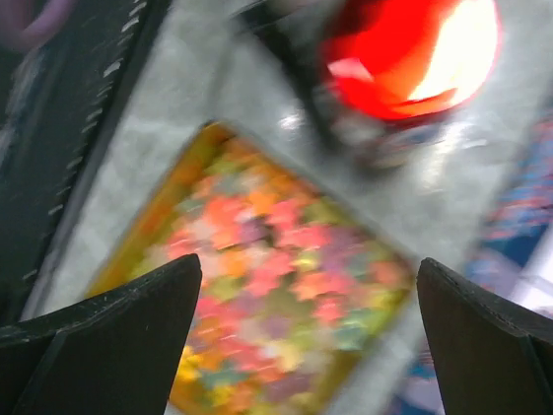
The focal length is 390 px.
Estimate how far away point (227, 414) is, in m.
0.280
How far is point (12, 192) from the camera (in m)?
0.313
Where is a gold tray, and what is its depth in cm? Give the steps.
Position in the image: (254, 389)
Endpoints: (138, 217), (347, 376)
Span in the image = sqrt((347 - 138)**2 + (376 - 217)**2) = 263 px
Actual span ~ 18.5 cm
Distance from the camera = focal length * actual span / span in the image = 390 * 18.5 / 263 = 27.4 cm
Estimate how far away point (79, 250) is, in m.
0.310
